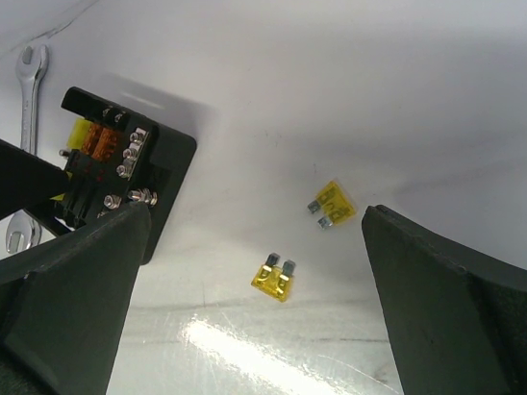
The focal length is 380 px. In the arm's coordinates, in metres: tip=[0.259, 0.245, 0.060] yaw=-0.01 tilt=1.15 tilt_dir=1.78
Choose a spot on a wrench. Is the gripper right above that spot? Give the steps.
Wrench: at (24, 229)
Where the gripper would land: (294, 221)
Offset right in the image ~ -0.214 m
Offset up in the image ~ 0.002 m
Image right, in the arm's axes = (cos(yaw), sin(yaw)) = (cos(-0.01), sin(-0.01)) = (1.000, -0.010)
Image up, in the arm's axes = (-sin(yaw), cos(yaw)) = (0.010, 1.000)
Move = offset right * image right + offset up * image up = -0.214 * (1.000, -0.010) + 0.002 * (0.010, 1.000) = (-0.214, 0.004) m
Goal = tip + move = (0.259, 0.245) + (-0.214, 0.004) = (0.045, 0.249) m
Length of the move = sqrt((-0.214)**2 + 0.004**2) = 0.214 m
Lined up (within 0.02 m)? 0.214 >= 0.02, so no
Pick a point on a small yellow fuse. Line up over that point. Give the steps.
Small yellow fuse: at (332, 200)
Where the gripper would land: (294, 221)
Offset right in the image ~ 0.021 m
Offset up in the image ~ 0.009 m
Image right, in the arm's axes = (cos(yaw), sin(yaw)) = (cos(-0.01), sin(-0.01)) = (1.000, -0.010)
Image up, in the arm's axes = (-sin(yaw), cos(yaw)) = (0.010, 1.000)
Move = offset right * image right + offset up * image up = 0.021 * (1.000, -0.010) + 0.009 * (0.010, 1.000) = (0.021, 0.009) m
Goal = tip + move = (0.259, 0.245) + (0.021, 0.009) = (0.280, 0.254) m
Length of the move = sqrt(0.021**2 + 0.009**2) = 0.023 m
Lined up before the move (within 0.02 m)? 0.023 >= 0.02, so no
